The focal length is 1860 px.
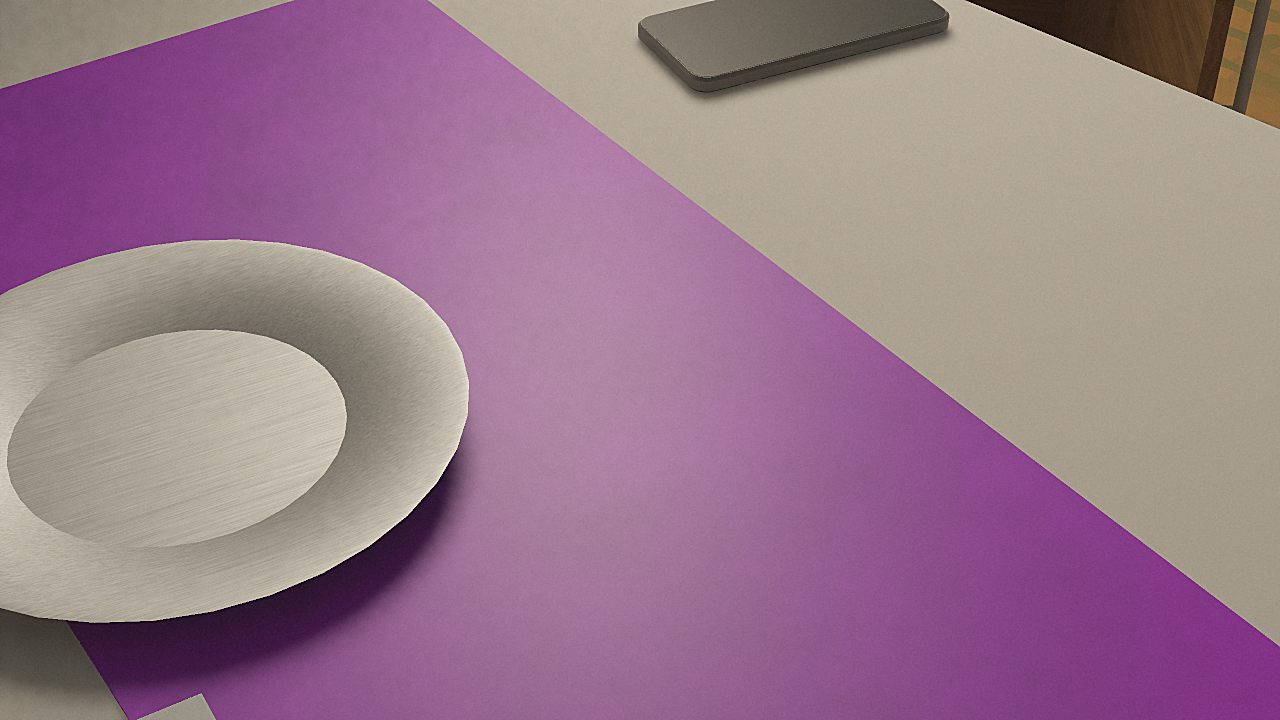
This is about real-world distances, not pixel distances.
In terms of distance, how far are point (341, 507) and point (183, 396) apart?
9.6cm

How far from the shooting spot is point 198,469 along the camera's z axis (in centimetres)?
65.7

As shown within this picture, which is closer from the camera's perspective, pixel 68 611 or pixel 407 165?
pixel 68 611

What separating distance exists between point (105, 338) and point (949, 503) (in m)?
0.325

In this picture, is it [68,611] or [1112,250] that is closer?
[68,611]

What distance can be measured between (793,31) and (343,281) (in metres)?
0.287

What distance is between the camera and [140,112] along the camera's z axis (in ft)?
2.809

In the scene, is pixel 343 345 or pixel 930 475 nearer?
pixel 930 475

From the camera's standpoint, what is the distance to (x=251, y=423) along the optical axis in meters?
0.677

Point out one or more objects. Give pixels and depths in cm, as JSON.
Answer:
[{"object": "plate", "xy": [211, 425], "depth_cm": 67.6}]

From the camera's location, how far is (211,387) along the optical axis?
0.693 m

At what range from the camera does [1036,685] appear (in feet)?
1.913

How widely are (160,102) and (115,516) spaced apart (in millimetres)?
287

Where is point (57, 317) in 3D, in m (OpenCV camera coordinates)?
(-0.224, -0.016, 0.715)

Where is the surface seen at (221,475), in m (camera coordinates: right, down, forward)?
(-0.147, 0.041, 0.655)

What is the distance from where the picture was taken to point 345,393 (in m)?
0.689

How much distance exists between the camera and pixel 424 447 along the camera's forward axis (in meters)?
0.652

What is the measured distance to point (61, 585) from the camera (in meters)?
0.600
